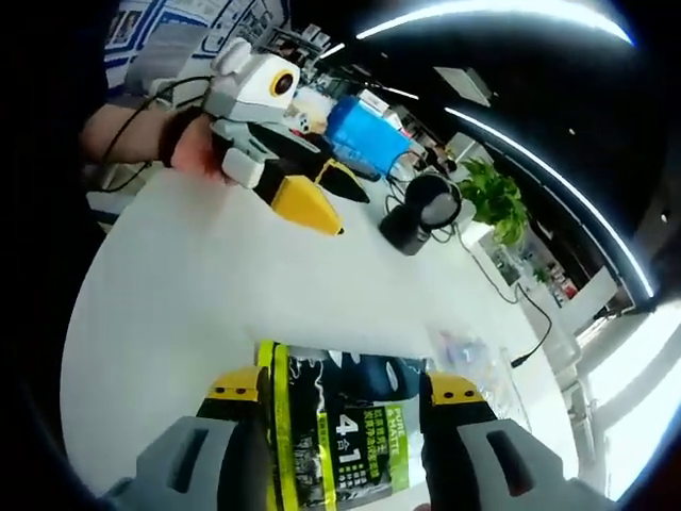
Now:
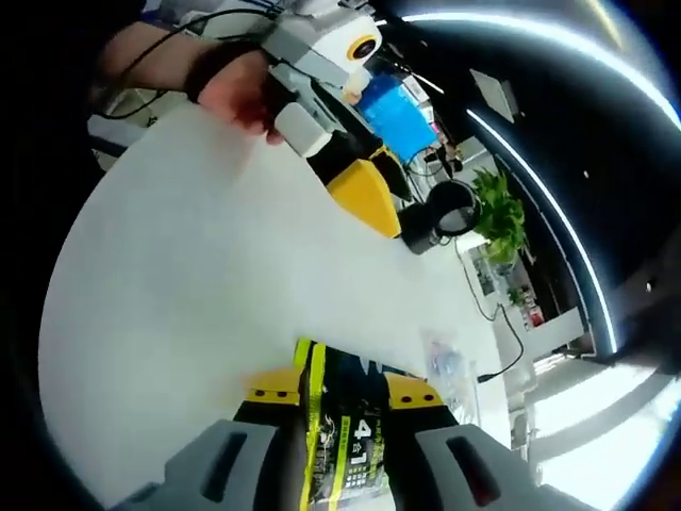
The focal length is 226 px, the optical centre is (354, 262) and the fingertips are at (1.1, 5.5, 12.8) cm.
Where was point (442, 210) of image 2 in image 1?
[420, 205]
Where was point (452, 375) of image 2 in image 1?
[473, 363]
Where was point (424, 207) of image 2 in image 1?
[402, 207]
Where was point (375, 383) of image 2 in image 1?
[353, 375]
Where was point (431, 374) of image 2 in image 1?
[444, 364]
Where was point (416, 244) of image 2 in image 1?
[408, 245]
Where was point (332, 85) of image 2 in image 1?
[273, 123]
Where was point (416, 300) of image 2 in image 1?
[414, 296]
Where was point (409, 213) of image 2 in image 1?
[392, 217]
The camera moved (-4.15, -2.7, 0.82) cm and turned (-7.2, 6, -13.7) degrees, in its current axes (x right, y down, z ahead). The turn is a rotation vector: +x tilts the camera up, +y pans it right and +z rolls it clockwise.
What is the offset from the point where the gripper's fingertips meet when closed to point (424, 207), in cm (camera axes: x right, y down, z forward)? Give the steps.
In image 1: (402, 207)
Lens distortion: small
Corrected for the turn = (402, 207) rotated by (7.2, -6, 13.7) degrees = (394, 188)
Disparity in x = 394 − 424 = -30 px
Pixels from centre = 394 − 354 = 40 px
Depth = (focal length × move right − pixels from centre × move ahead) ÷ disparity = (226 × (-4.15) − 40 × 0.82) ÷ (-30) = (-937.9 − 32.8) ÷ (-30) = -970.7 ÷ (-30) = 32.4 cm
Right of the camera ≈ 10.6 cm
Down from the camera ≈ -8.5 cm
Offset = (right, down, depth) − fingertips = (10.6, -8.5, 32.4) − (1.1, 5.5, 12.8) = (9.5, -14.0, 19.6) cm
If I closed now, would that point be between the fingertips? no
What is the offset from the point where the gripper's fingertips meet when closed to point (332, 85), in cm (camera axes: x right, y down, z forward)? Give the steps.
In image 1: (273, 123)
Lens distortion: too large to triangulate
Depth ≈ 14.7 cm
Right of the camera ≈ -1.8 cm
Down from the camera ≈ -15.0 cm
Offset = (right, down, depth) − fingertips = (-1.8, -15.0, 14.7) − (1.1, 5.5, 12.8) = (-2.9, -20.5, 1.9) cm
If I closed now, would that point be between the fingertips? no
